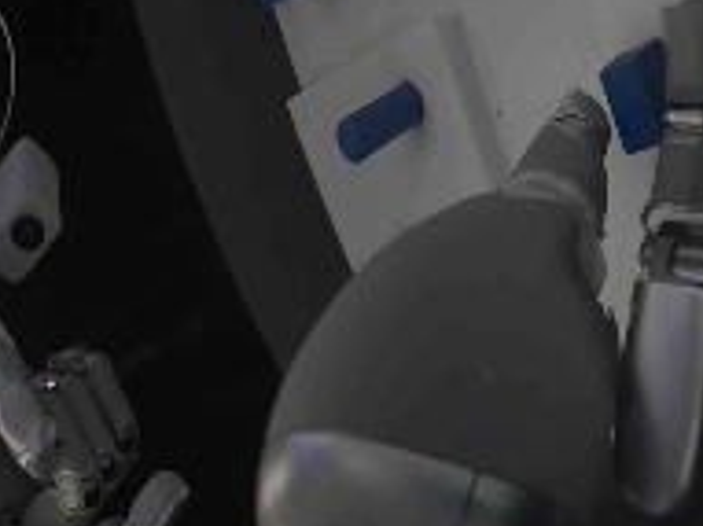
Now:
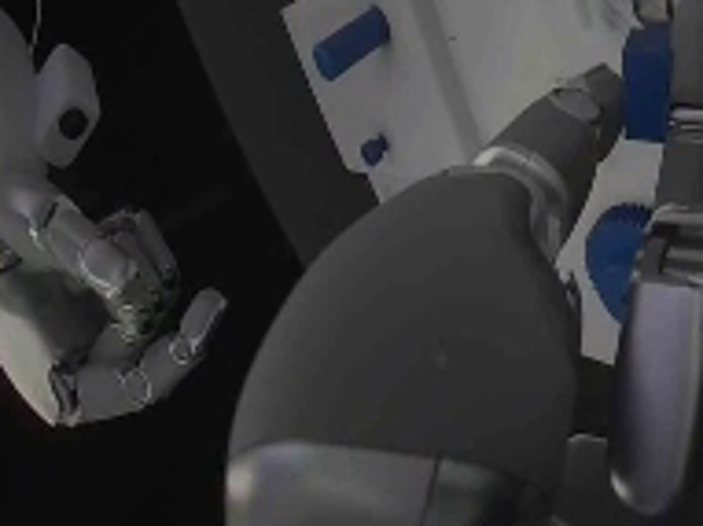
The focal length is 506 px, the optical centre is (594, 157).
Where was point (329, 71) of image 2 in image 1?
[354, 153]
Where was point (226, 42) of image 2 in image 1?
[219, 150]
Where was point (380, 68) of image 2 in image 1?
[410, 154]
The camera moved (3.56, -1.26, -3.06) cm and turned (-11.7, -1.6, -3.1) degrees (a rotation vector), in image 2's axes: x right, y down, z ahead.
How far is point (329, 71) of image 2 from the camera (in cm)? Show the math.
Same point in image 1: (354, 153)
Lens distortion: too large to triangulate
Depth by eye ≈ 21.0 cm
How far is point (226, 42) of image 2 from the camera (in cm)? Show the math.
Same point in image 1: (219, 150)
Lens distortion: too large to triangulate
Depth by eye ≈ 43.3 cm
